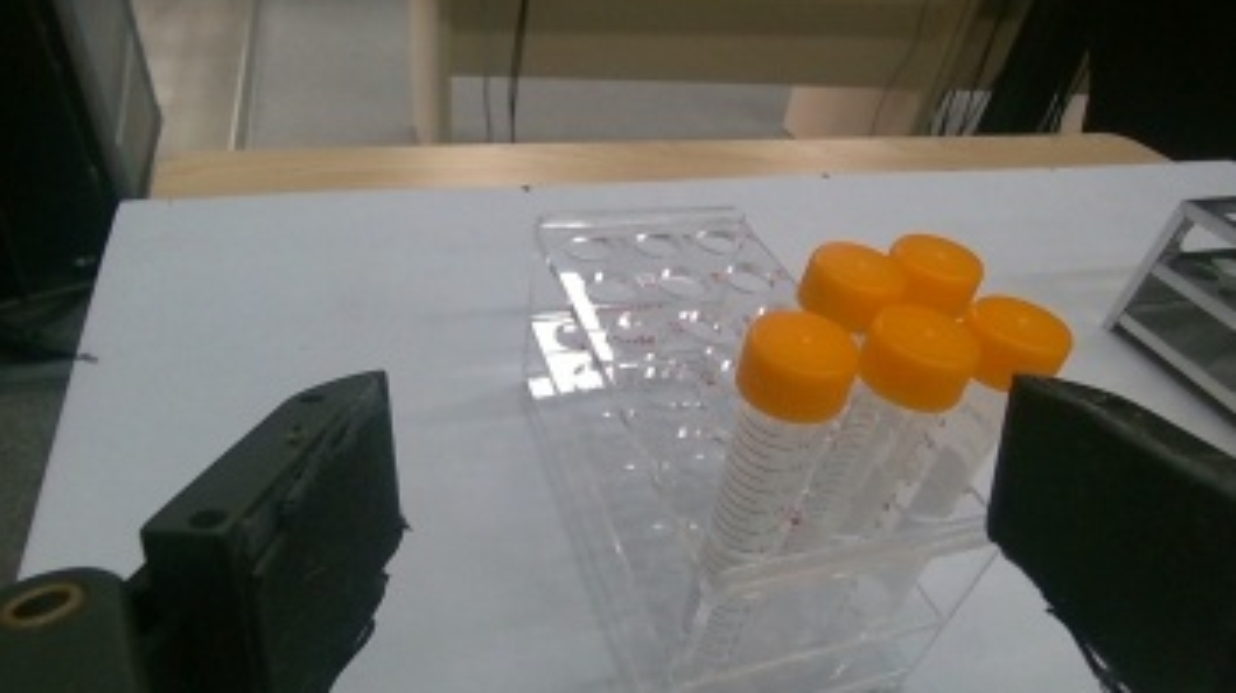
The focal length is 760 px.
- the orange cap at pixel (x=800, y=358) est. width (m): 0.019
